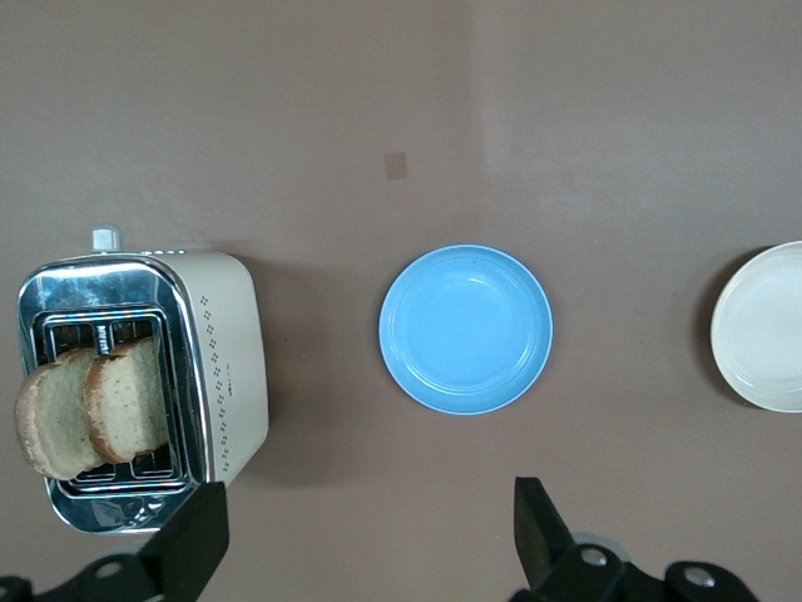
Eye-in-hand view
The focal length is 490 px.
Laying a cloth over one half of the frame, right or left, which half leaves the toaster uncovered?

Right

After a quarter turn to the right, which edge would the toaster be closer to, the bottom or top?

Top

